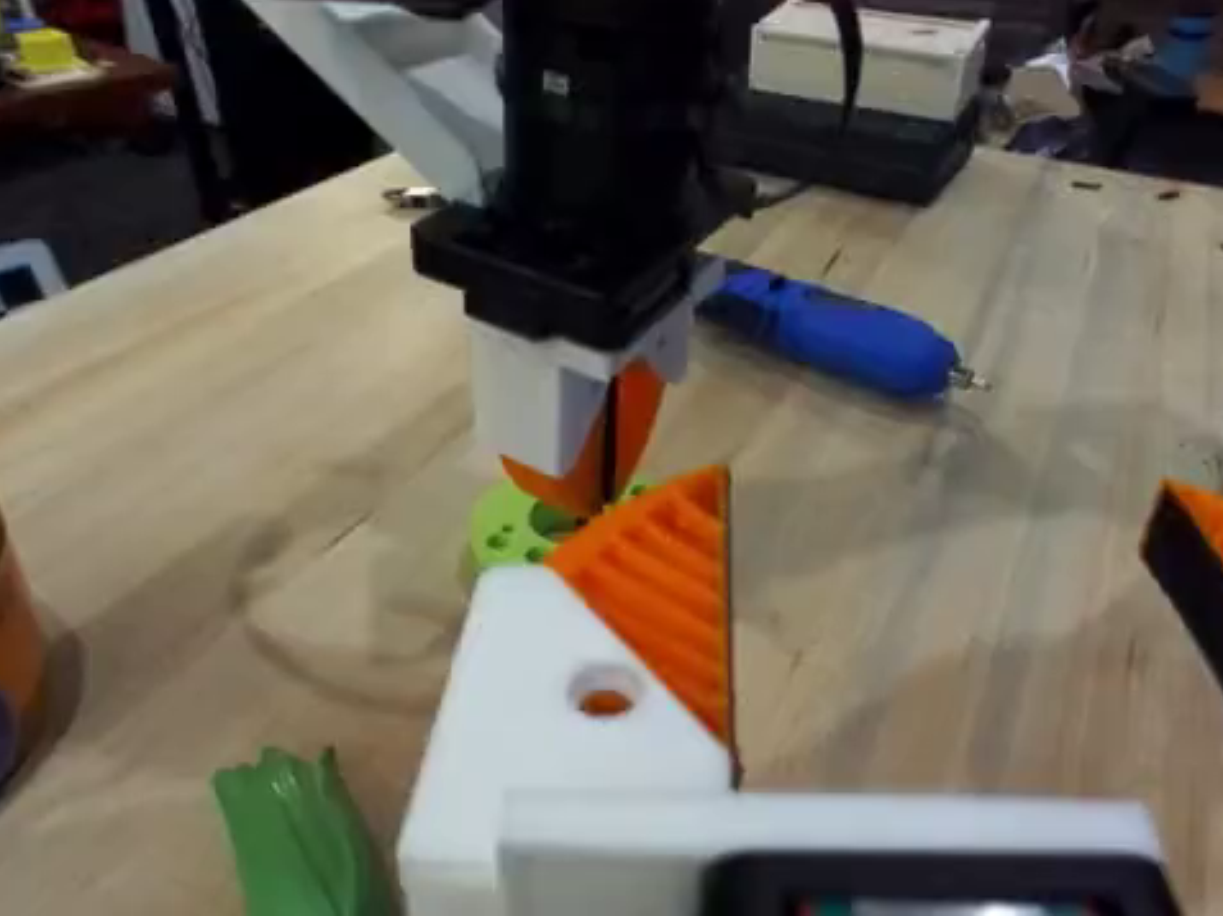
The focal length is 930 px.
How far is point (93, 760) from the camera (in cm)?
32.5
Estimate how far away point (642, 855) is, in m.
0.099
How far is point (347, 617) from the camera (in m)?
0.385
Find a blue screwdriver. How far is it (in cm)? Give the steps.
Location: (867, 342)
Edge pixels: (834, 376), (861, 301)
Size in the image = sqrt((861 - 834)^2 + (376 - 301)^2) = 80 px
True size: about 4.5 cm
Distance from the camera = focal length * true size / size in the image = 930 * 4.5 / 80 = 52.3 cm
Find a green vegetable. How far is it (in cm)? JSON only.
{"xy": [303, 850], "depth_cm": 26.8}
